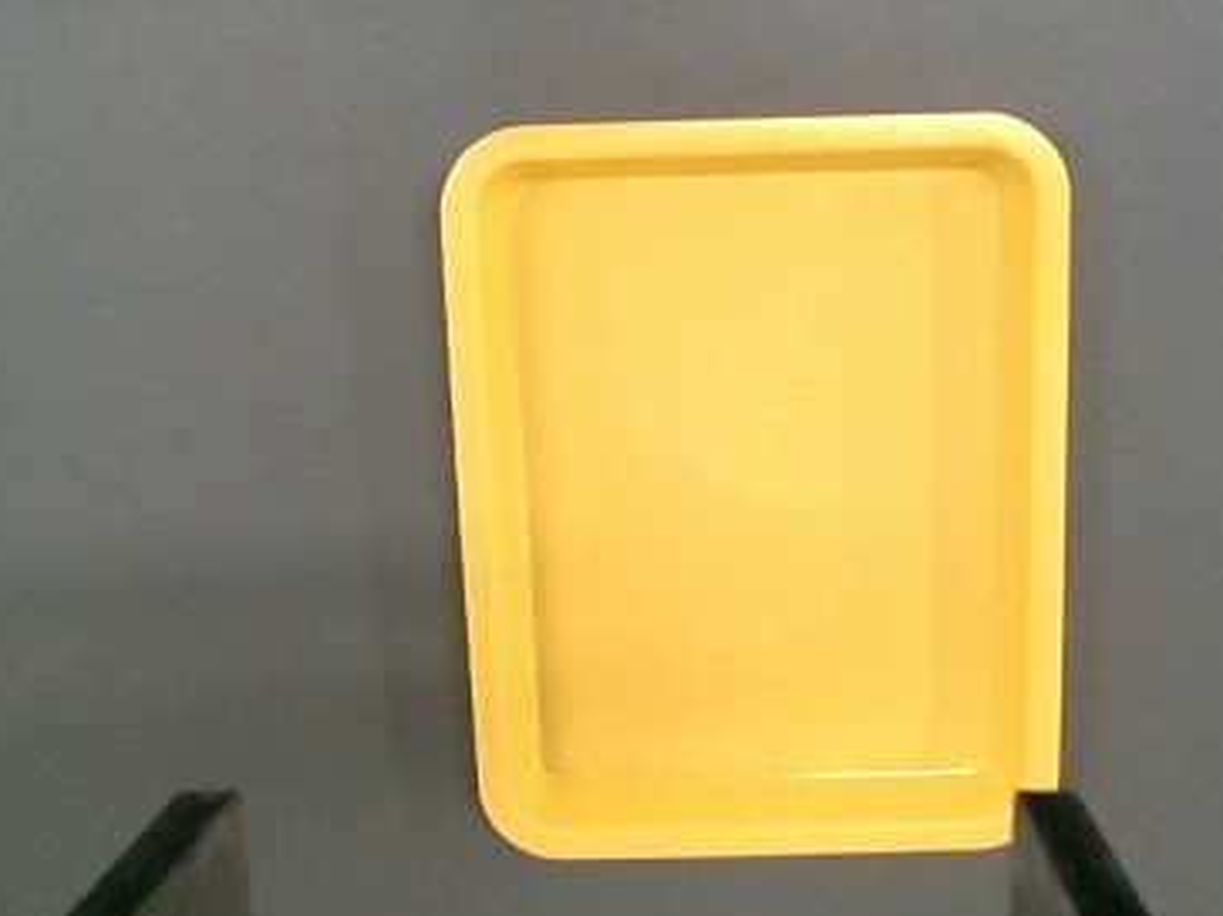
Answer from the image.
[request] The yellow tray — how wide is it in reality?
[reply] Approximately 26.5 cm
